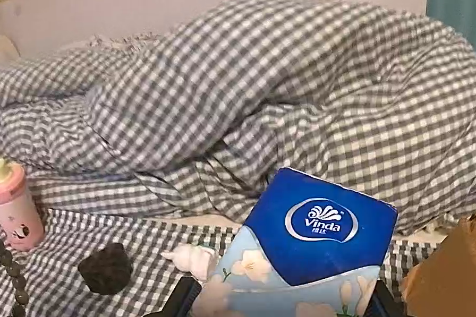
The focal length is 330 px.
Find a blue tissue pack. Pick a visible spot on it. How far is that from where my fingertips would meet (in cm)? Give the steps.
Where the fingertips would meet: pixel (285, 289), depth ≈ 12.9 cm
Blue tissue pack: pixel (299, 268), depth ≈ 10.5 cm
Forward = object depth - fingertip depth = 10.5 - 12.9 = -2.4 cm
Right of the fingertips ≈ 0.4 cm
Down from the fingertips ≈ -1.4 cm
Distance = sqrt(forward^2 + right^2 + down^2) = sqrt((-2.4)^2 + 0.4^2 + (-1.4)^2) = 2.8 cm
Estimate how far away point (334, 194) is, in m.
0.124
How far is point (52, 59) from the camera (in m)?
0.513
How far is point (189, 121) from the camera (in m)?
0.445
